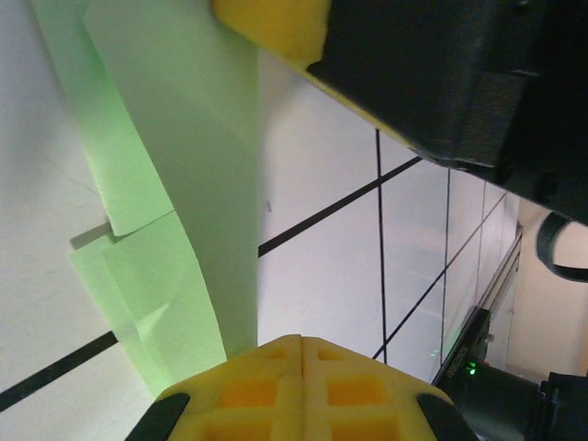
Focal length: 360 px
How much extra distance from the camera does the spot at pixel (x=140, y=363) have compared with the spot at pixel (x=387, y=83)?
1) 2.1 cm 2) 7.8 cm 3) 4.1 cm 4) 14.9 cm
1) 2.1 cm
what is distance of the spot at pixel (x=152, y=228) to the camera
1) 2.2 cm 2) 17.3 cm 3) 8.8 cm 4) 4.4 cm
3) 8.8 cm
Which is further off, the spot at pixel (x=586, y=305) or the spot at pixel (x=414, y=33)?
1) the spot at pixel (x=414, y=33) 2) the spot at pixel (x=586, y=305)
2) the spot at pixel (x=586, y=305)
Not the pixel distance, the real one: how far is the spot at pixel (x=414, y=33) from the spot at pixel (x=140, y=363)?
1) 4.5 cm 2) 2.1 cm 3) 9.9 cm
3) 9.9 cm
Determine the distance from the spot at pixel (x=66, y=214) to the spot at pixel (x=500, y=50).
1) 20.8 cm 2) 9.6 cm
2) 9.6 cm
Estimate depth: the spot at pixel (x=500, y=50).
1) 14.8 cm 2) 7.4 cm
2) 7.4 cm
